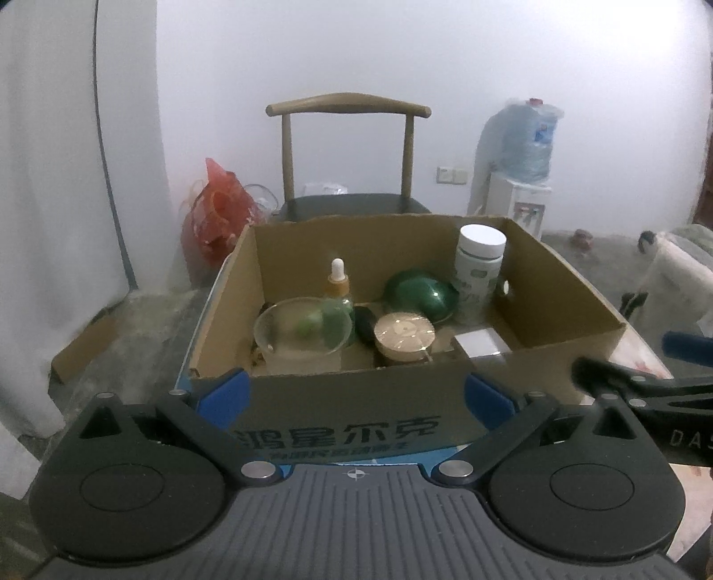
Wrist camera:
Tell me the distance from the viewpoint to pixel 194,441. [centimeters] 6.7 centimeters
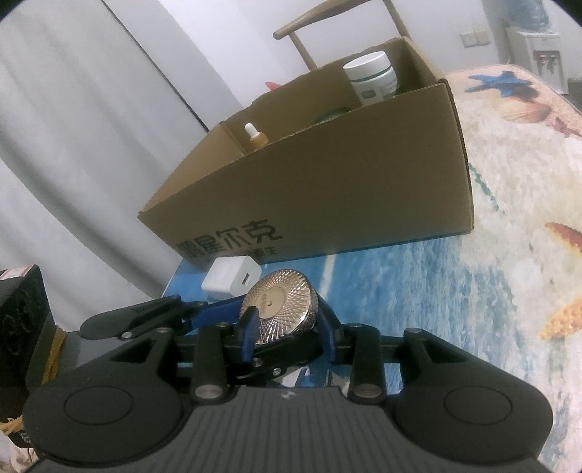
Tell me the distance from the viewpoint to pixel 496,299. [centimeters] 12.7 centimeters
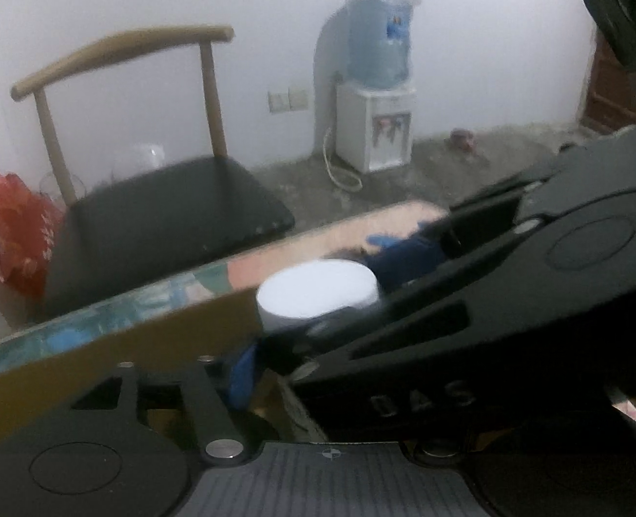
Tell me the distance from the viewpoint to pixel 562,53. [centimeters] 178.2 centimeters
